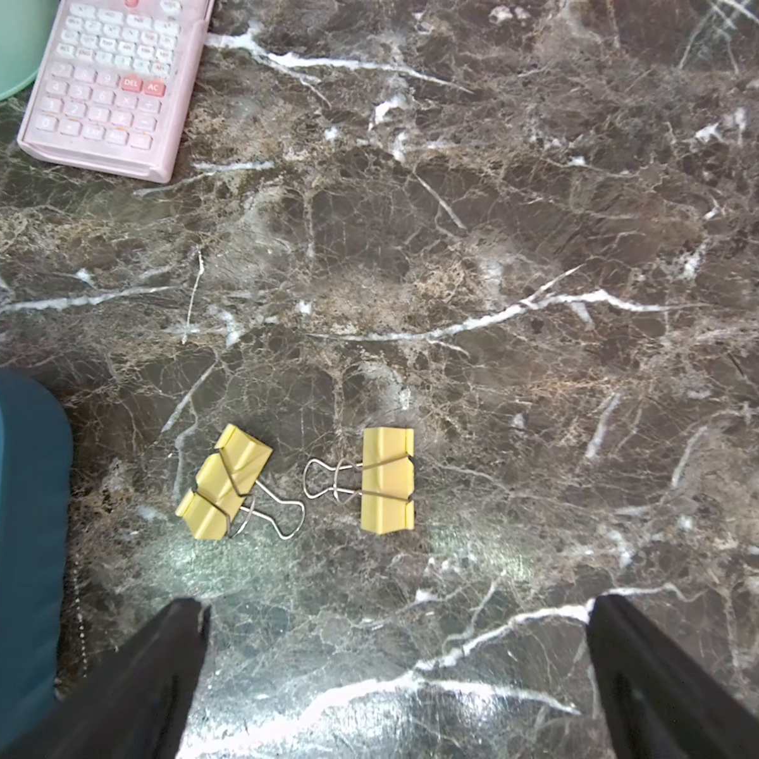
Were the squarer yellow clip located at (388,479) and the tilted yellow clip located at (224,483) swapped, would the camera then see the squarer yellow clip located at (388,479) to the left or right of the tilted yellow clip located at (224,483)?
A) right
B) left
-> B
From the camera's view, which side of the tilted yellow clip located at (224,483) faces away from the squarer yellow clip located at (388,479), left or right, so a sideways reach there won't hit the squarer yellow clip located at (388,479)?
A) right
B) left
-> B
